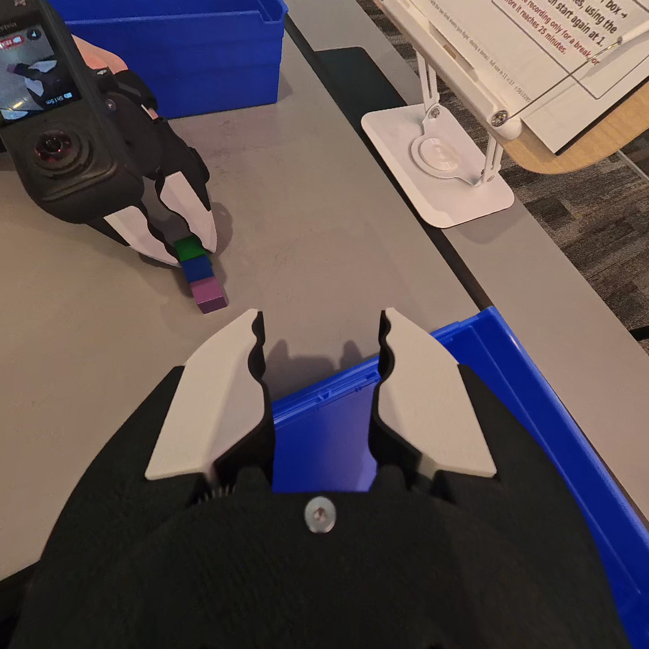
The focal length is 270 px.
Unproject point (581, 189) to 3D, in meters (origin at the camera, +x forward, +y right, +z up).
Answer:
(1.624, 1.535, 0.803)

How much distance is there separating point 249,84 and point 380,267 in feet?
0.999

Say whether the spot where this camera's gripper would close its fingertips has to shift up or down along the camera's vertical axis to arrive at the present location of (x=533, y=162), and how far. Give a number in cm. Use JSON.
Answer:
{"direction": "up", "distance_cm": 13.7}

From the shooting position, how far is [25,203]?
0.290 meters

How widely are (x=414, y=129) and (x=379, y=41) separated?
0.236m

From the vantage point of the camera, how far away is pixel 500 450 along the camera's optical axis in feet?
0.214

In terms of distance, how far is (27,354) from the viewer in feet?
0.793

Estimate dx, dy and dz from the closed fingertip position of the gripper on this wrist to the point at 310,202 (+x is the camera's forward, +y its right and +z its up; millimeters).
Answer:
(204, -16, 150)

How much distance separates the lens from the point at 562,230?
1.466m

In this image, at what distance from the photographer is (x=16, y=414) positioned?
0.226m

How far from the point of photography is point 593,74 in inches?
7.78

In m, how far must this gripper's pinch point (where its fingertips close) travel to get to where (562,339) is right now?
0.349

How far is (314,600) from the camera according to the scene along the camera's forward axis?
0.134 feet

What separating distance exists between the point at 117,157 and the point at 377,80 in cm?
51.0

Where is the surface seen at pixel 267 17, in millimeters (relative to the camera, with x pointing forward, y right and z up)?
(347, -73, 391)

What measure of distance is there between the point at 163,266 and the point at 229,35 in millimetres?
270

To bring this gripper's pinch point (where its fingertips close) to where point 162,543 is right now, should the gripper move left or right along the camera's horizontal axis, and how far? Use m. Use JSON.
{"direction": "left", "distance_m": 0.026}

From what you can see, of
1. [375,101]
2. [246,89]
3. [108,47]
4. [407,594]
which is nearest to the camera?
[407,594]

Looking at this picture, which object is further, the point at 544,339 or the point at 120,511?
the point at 544,339

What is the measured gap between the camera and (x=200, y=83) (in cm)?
33.9

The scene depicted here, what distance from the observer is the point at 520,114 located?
0.756 ft

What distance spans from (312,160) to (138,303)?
0.286 meters

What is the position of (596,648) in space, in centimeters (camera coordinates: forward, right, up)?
(3.9, 3.9, -4.6)

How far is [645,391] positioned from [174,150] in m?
0.551

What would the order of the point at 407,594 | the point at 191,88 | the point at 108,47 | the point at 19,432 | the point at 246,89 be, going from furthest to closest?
the point at 246,89 → the point at 191,88 → the point at 108,47 → the point at 19,432 → the point at 407,594

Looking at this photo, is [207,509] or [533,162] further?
[533,162]

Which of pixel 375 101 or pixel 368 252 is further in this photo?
pixel 375 101
